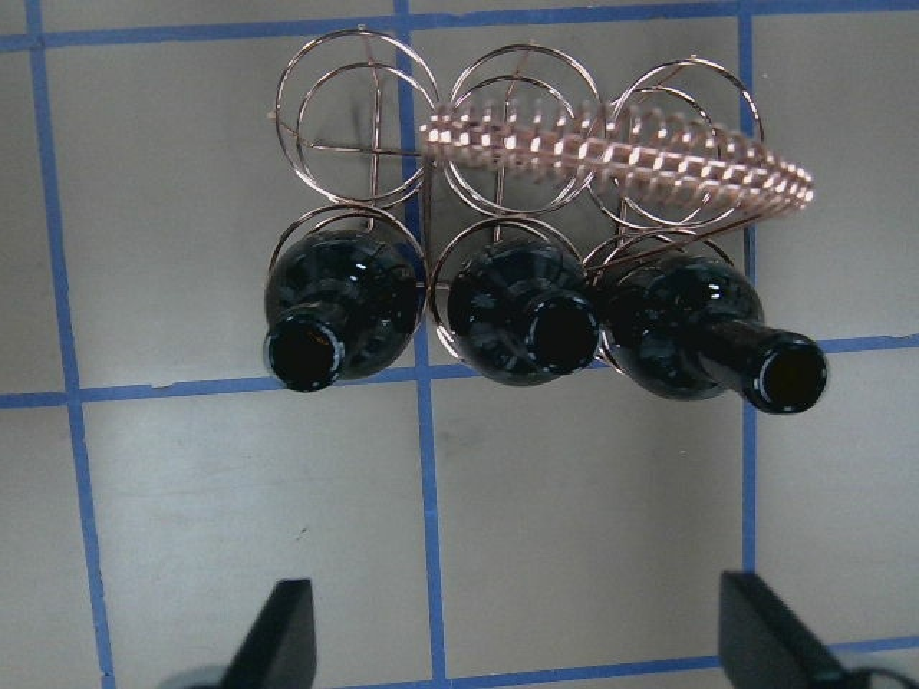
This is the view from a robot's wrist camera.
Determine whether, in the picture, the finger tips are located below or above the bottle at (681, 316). below
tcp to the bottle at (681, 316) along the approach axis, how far 14.5 cm
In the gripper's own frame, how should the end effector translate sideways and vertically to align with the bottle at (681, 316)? right by 8.6 cm; up by 5.8 cm
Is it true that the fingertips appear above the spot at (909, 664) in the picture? yes
